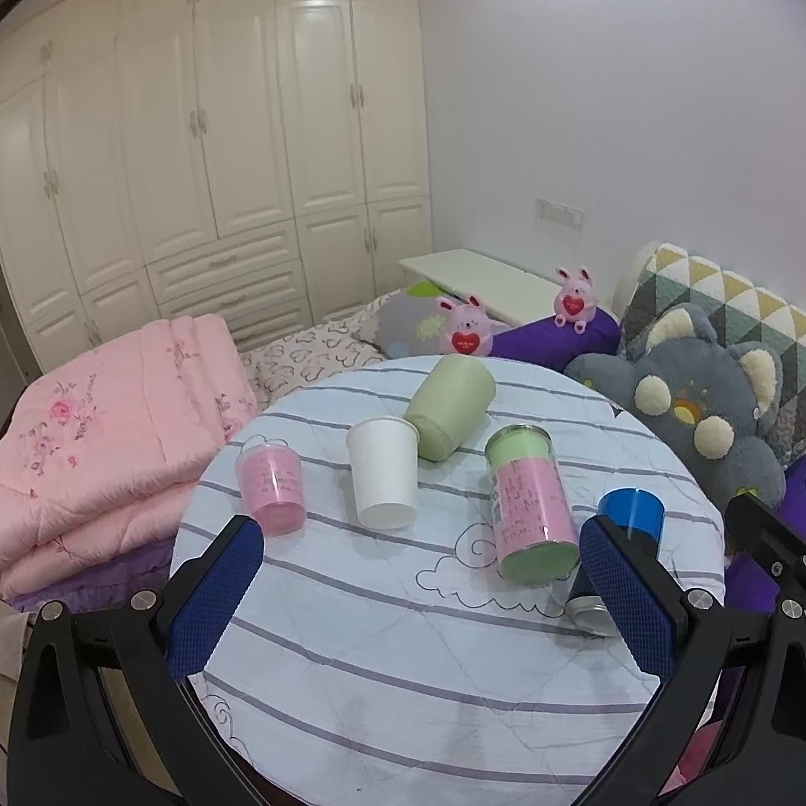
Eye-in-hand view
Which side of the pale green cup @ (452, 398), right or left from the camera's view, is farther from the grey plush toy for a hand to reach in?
left
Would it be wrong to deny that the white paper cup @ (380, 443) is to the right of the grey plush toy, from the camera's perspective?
no
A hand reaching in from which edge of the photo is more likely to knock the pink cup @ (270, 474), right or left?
left
